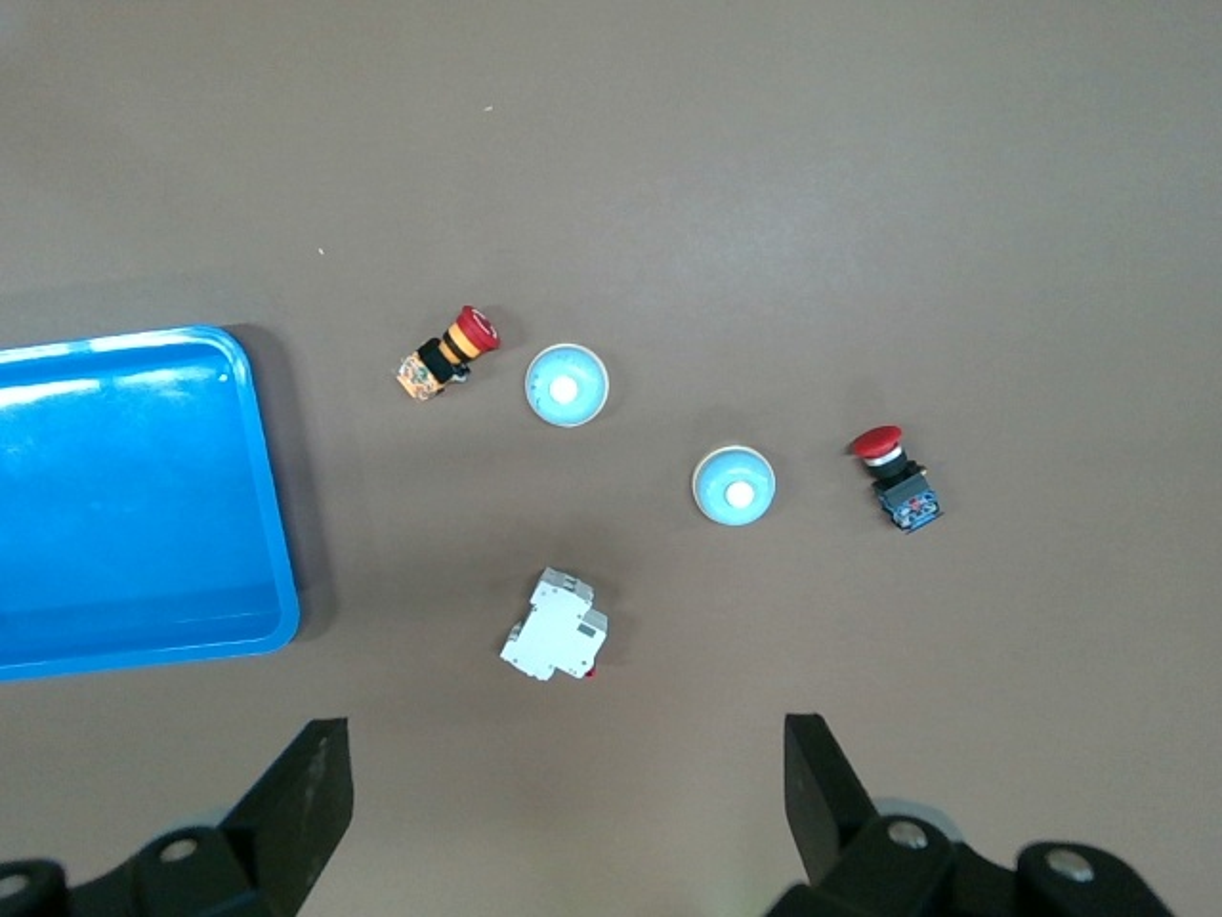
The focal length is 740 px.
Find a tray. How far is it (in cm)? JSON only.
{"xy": [142, 533], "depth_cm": 61.0}
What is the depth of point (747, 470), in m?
0.556
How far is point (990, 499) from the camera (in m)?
0.585
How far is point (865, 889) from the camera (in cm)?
9.3
